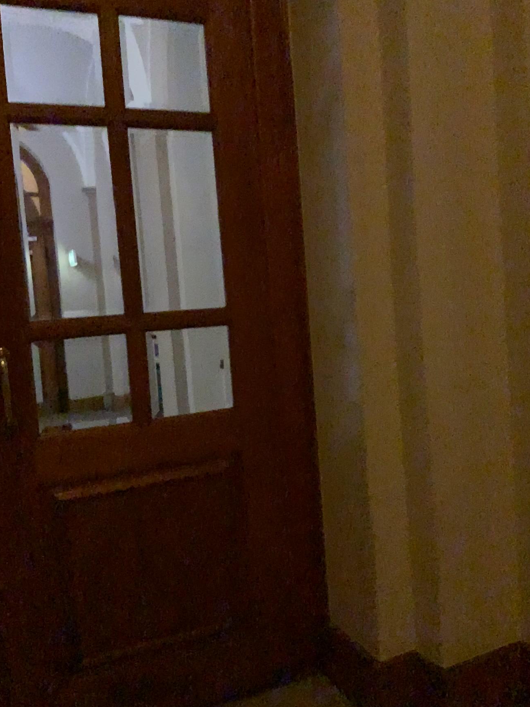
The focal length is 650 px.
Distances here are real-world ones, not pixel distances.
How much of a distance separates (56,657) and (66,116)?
178cm

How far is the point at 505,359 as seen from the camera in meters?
2.18

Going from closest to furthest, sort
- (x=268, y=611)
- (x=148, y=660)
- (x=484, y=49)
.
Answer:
1. (x=484, y=49)
2. (x=148, y=660)
3. (x=268, y=611)

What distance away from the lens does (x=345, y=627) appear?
248cm

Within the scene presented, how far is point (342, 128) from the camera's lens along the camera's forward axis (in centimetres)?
215

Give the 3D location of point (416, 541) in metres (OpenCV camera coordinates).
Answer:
(0.50, 0.62, 2.19)

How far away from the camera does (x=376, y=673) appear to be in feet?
7.44

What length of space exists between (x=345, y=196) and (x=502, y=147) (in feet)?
1.72

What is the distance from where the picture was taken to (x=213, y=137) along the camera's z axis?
236cm

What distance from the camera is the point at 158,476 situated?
2.32 metres

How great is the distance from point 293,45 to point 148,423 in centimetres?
147

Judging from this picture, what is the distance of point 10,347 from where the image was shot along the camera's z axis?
2.09 m

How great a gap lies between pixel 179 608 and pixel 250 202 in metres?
1.48

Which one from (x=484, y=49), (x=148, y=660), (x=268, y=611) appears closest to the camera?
(x=484, y=49)

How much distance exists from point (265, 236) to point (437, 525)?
1173 mm

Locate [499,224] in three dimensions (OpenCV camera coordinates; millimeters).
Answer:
(770, -424, 2127)

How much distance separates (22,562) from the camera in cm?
213

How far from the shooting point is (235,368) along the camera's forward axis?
2399mm

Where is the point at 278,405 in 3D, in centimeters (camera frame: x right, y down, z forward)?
(5, 20, 246)

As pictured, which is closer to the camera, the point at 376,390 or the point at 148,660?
the point at 376,390

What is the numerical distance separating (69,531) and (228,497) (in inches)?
22.5

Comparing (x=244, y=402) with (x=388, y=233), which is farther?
(x=244, y=402)

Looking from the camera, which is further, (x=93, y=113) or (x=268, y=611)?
(x=268, y=611)
